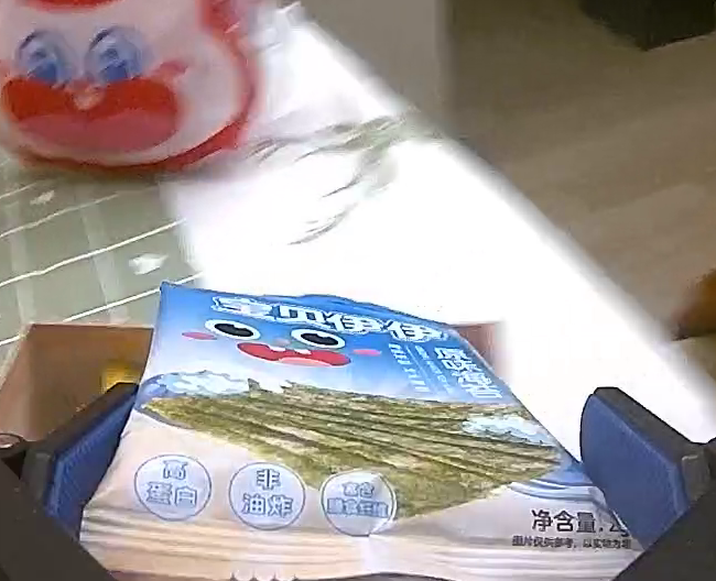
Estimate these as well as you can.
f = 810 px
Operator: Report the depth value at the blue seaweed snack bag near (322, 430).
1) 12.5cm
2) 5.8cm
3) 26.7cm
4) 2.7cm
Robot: 1
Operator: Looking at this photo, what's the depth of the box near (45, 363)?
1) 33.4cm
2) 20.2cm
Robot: 1
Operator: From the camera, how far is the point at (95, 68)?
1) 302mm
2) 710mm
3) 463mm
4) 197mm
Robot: 3
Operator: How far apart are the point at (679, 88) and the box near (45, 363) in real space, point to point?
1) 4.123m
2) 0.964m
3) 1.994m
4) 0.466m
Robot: 3
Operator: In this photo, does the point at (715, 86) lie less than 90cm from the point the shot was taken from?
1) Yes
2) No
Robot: 2
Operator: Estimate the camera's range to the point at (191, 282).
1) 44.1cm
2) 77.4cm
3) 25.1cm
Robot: 1
